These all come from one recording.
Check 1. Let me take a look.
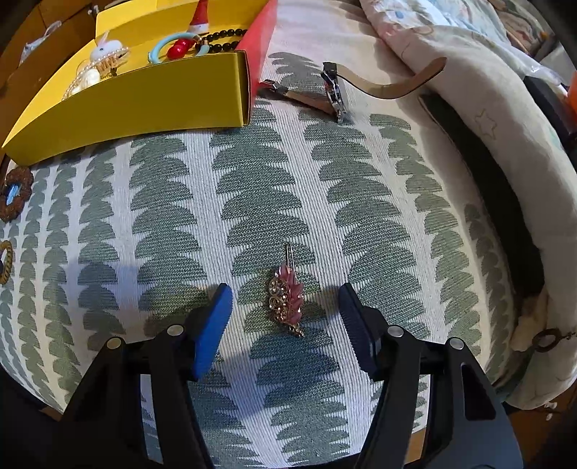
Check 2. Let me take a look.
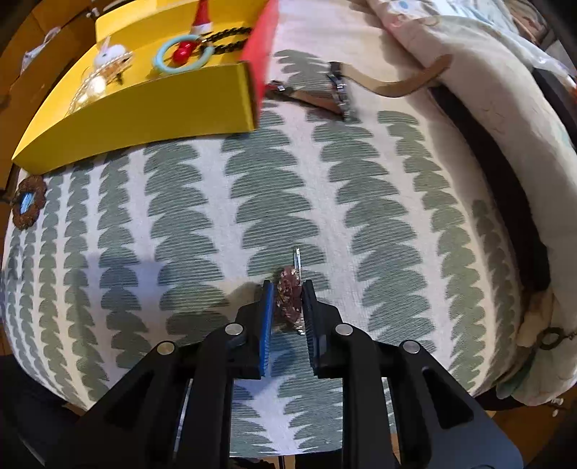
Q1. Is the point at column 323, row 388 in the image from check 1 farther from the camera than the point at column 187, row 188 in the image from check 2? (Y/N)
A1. N

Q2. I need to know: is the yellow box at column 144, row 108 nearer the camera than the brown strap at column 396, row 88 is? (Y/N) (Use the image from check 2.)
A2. Y

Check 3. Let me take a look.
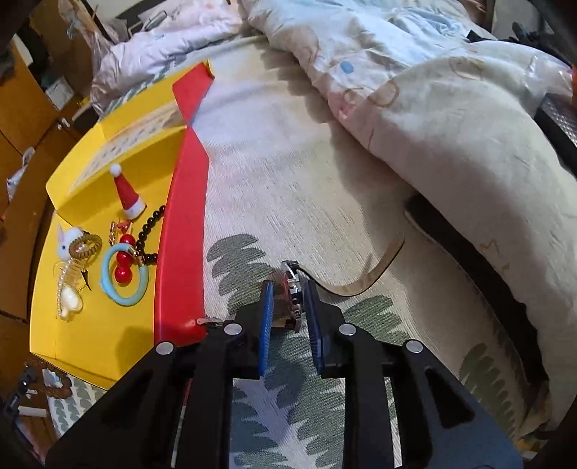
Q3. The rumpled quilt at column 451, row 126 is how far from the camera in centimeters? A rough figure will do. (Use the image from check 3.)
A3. 11

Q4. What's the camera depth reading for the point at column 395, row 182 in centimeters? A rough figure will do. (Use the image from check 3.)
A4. 19

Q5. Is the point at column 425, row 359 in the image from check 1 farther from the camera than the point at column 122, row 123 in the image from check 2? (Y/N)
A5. N

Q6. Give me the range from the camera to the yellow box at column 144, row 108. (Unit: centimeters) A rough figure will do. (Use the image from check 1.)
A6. 11

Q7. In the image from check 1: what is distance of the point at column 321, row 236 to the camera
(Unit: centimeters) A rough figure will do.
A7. 13

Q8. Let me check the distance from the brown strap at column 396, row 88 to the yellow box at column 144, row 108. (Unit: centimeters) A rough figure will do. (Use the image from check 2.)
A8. 18

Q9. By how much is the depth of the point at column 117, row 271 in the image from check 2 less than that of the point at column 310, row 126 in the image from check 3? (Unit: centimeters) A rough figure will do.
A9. 10

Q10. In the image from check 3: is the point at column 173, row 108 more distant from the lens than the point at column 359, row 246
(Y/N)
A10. Y

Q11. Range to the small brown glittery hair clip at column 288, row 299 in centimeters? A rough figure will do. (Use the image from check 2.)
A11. 12

